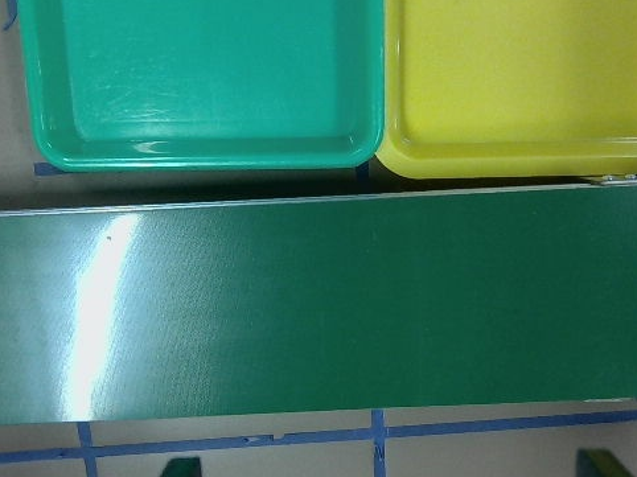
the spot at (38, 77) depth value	44.0 centimetres
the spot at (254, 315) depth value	42.0 centimetres
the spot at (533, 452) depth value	50.6 centimetres
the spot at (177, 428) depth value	51.3 centimetres
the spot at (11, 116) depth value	46.8 centimetres
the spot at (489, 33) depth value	44.1 centimetres
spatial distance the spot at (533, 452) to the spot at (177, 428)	29.7 centimetres
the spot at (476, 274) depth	40.9 centimetres
